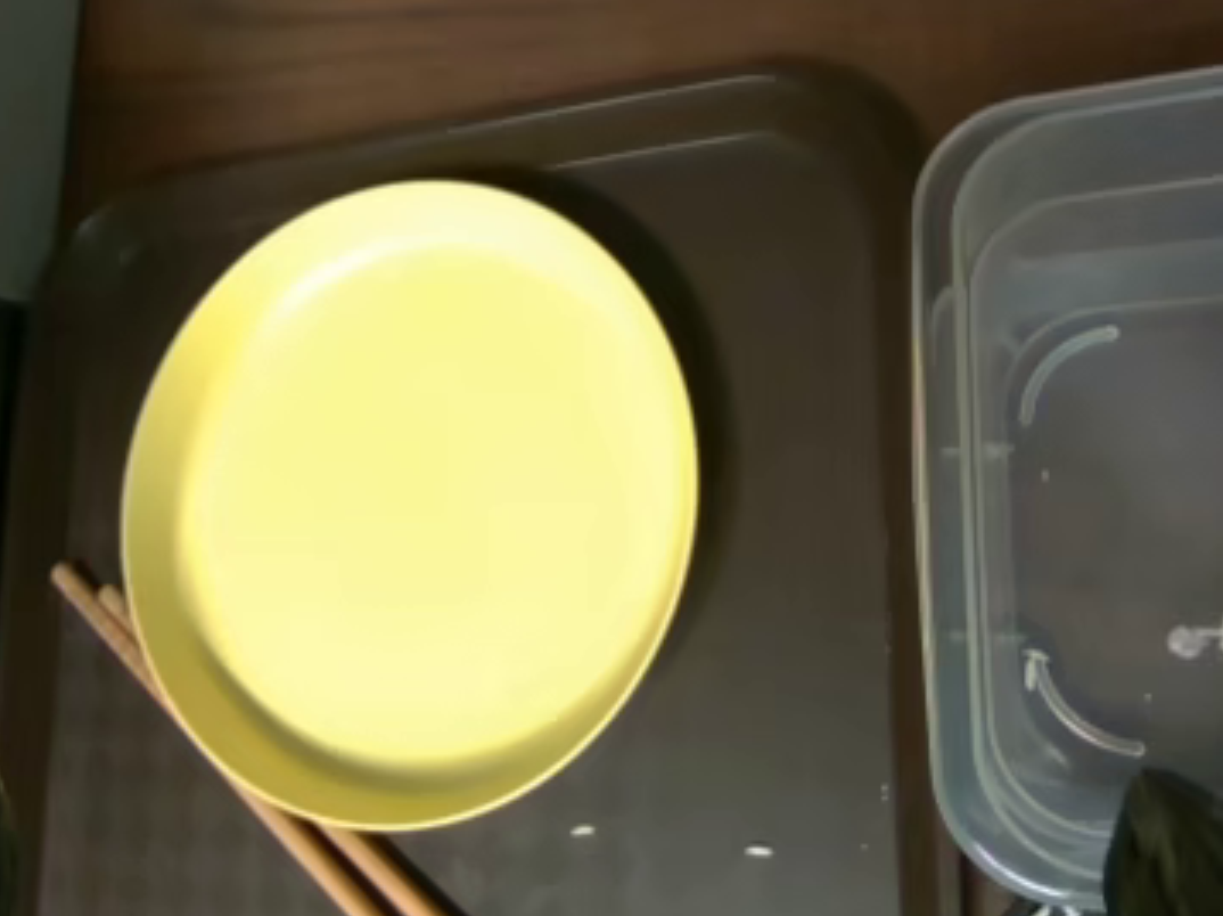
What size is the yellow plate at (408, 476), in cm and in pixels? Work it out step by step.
Real size ≈ 18.5 cm
Opposite edges: (409, 186), (409, 825)
Size in the image = 825 - 186 = 639 px
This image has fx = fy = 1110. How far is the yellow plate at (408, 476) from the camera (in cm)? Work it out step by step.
Distance from the camera = focal length × real size / size in the image = 1110 × 18.5 / 639 = 32.1 cm
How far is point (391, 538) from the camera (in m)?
0.332
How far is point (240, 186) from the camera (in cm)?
37.5
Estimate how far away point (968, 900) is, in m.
0.259
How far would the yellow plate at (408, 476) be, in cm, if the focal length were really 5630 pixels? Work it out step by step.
Distance from the camera = focal length × real size / size in the image = 5630 × 18.5 / 639 = 163.0 cm
